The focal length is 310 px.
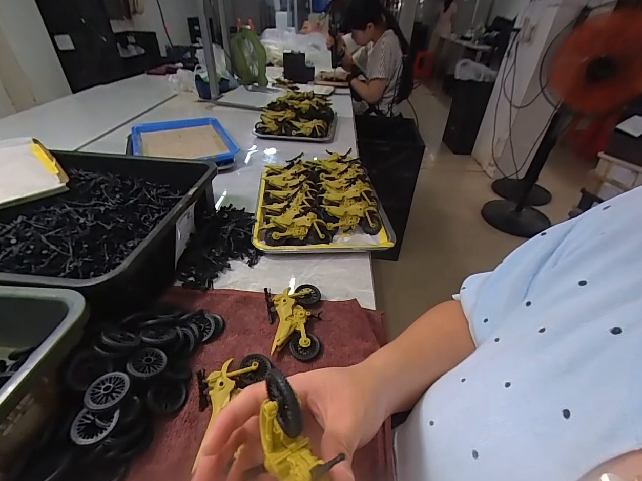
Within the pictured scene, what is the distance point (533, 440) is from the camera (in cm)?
18.0

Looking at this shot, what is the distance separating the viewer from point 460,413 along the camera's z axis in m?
0.230

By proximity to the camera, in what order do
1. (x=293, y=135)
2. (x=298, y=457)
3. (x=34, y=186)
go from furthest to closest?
(x=293, y=135), (x=34, y=186), (x=298, y=457)

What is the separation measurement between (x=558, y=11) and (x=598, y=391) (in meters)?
2.800

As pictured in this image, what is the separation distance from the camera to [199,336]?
1.293 feet

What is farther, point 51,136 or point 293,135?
point 51,136

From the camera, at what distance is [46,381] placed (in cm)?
28.5

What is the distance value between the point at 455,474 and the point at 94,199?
0.655 m

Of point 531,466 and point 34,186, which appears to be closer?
point 531,466

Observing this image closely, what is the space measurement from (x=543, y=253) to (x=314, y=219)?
37.2 cm

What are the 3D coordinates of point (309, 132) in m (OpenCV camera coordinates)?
(-0.037, -0.353, 1.020)

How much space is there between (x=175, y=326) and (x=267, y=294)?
0.119 m

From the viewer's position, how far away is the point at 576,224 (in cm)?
25.4

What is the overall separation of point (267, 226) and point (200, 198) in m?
0.128

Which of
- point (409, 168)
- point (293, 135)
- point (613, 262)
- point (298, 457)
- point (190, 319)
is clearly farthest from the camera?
point (409, 168)

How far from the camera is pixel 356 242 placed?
55.6cm

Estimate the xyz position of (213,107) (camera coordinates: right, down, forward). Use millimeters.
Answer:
(-472, -588, 1374)

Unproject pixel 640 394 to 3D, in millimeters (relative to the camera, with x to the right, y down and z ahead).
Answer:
(156, 75, 152)

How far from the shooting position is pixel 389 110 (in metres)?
1.773

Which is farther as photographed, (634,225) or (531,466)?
(634,225)

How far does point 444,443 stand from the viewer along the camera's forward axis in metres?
0.225

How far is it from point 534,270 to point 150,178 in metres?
0.682

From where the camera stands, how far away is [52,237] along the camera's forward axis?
0.472 metres
